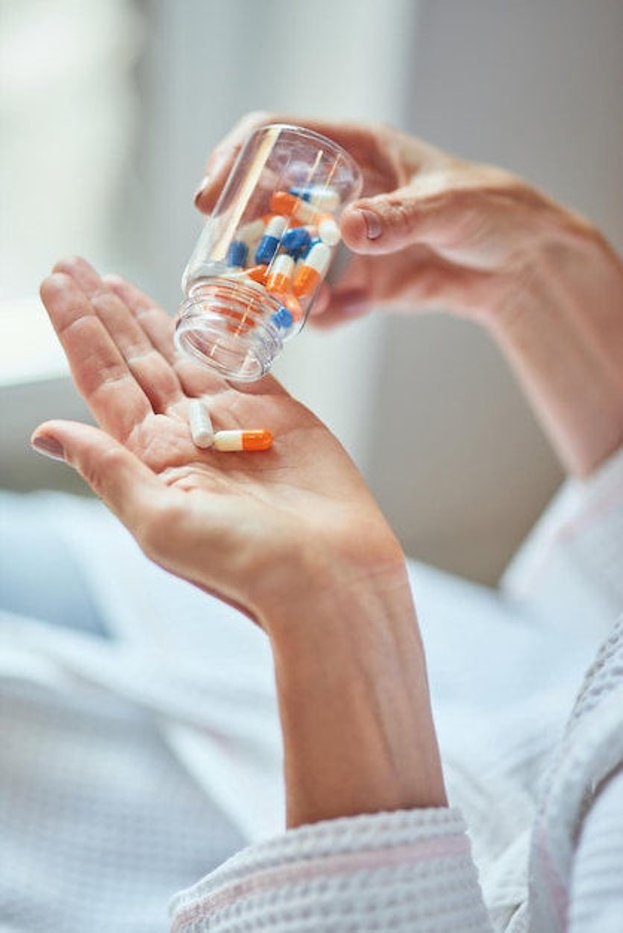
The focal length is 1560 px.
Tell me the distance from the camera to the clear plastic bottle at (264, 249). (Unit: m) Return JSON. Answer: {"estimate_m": 0.519}
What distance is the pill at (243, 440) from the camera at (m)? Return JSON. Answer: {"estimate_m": 0.486}
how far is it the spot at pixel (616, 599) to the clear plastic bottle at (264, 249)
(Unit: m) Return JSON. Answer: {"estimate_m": 0.224}
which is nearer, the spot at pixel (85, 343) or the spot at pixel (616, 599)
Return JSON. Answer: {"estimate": "spot at pixel (85, 343)"}
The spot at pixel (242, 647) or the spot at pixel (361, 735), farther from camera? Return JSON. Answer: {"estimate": "spot at pixel (242, 647)"}
